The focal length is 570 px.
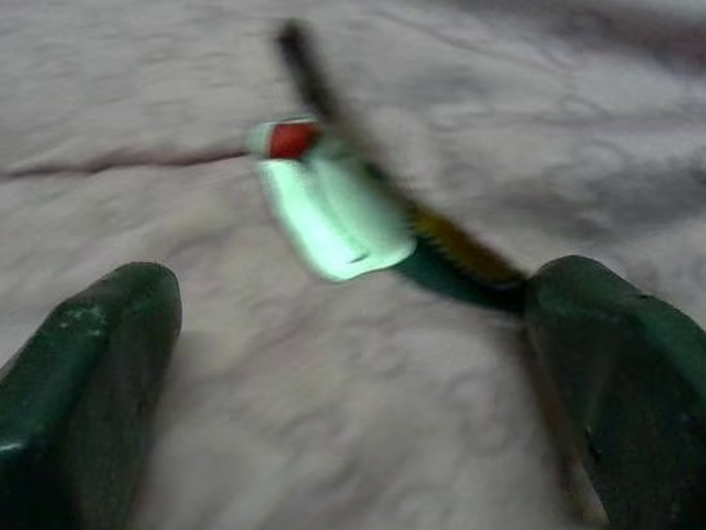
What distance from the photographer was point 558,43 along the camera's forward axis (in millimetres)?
128

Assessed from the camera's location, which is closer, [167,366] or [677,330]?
[677,330]

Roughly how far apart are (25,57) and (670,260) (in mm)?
179

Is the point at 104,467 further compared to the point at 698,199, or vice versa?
the point at 698,199

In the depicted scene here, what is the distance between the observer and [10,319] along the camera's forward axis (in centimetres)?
11.0

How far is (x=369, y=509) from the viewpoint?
90mm

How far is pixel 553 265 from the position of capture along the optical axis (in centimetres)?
9.9

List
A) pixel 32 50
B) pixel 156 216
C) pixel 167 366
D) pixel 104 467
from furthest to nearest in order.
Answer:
pixel 32 50, pixel 156 216, pixel 167 366, pixel 104 467

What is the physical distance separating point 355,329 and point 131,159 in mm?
74

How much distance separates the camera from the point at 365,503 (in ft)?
0.298

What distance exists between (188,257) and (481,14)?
0.288 ft

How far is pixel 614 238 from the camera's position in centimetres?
10.9

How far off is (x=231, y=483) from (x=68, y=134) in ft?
0.342

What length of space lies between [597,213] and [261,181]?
0.076 metres

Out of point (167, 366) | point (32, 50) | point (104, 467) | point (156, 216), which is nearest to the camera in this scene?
point (104, 467)

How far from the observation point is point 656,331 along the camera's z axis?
0.069 m

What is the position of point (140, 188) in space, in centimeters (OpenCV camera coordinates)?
(-5.2, -1.9, 13.4)

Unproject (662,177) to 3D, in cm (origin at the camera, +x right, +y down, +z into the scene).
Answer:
(5.8, -1.7, 10.8)

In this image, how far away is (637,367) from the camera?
7.0 cm

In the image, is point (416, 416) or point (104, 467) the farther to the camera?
point (416, 416)

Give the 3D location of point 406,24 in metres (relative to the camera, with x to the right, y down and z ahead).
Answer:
(0.012, -0.056, 0.130)

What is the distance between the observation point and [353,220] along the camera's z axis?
132 millimetres
